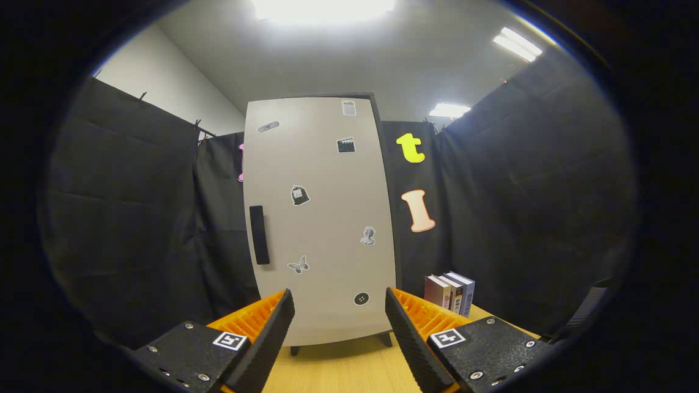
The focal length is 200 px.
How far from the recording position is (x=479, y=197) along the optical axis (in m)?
1.149

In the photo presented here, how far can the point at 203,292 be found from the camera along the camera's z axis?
0.838 meters

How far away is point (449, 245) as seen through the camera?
54.98 inches

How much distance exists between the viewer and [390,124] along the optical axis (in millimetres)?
1673

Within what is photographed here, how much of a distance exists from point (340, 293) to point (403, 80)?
2804mm

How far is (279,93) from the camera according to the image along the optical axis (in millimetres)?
2361

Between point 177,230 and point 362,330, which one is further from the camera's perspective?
point 177,230

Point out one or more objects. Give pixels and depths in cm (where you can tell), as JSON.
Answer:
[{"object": "pale wooden desk", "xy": [343, 376]}, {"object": "cabinet", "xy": [318, 224], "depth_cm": 47.0}]

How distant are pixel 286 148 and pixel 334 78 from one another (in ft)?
7.678

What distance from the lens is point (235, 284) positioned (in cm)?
93.7

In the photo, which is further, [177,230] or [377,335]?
[177,230]

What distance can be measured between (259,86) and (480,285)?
10.965 feet

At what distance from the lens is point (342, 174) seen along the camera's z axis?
1.622ft

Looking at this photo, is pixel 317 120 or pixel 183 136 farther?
pixel 183 136

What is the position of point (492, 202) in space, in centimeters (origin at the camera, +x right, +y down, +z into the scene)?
(89.4, 2.4, 102.2)

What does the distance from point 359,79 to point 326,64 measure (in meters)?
0.528

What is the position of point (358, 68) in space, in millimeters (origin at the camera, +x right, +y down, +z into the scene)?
(129, -1806, 1969)

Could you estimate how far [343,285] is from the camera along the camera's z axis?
455 mm
